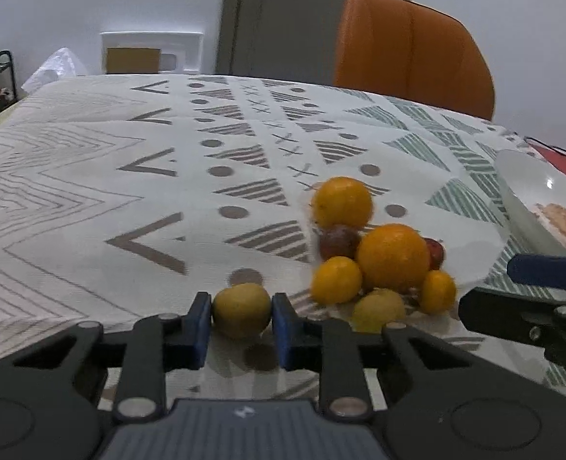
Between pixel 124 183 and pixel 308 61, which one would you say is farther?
pixel 308 61

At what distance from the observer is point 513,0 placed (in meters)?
0.87

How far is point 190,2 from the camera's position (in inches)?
51.05

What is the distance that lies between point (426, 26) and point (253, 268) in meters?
0.80

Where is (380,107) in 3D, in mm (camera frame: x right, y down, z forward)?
(130, -158, 442)

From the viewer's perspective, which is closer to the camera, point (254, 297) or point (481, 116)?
point (254, 297)

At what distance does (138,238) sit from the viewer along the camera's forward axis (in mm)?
189

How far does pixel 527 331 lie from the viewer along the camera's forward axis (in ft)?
0.35

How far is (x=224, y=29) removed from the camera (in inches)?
55.48

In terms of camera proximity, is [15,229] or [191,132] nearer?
[15,229]

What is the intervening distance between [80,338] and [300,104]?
361 mm

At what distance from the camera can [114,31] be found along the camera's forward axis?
4.226ft

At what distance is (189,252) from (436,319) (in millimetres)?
147

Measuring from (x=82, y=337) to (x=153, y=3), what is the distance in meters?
1.62

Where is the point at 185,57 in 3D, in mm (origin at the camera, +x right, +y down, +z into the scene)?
(-422, -769, 1436)

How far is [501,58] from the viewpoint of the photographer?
1002 millimetres

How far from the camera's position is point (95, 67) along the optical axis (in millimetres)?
1368
